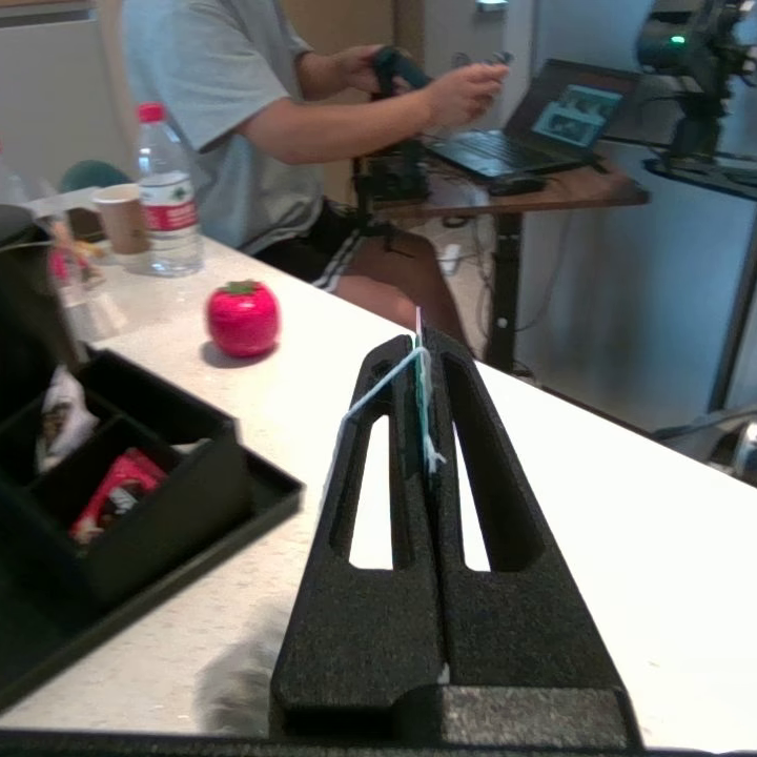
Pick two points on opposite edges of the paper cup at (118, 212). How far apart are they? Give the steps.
Physical size ≈ 9.8 cm
Opposite edges: (113, 186), (127, 255)
Apparent size = √((127 − 113)² + (255 − 186)²) = 70 px
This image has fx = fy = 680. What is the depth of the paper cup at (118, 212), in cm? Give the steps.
Distance from the camera = focal length × physical size / apparent size = 680 × 9.8 / 70 = 95.2 cm
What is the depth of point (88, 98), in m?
2.118
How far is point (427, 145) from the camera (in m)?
1.523
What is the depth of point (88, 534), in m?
0.445
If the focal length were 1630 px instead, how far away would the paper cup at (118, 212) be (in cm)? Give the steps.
Distance from the camera = focal length × physical size / apparent size = 1630 × 9.8 / 70 = 228.2 cm
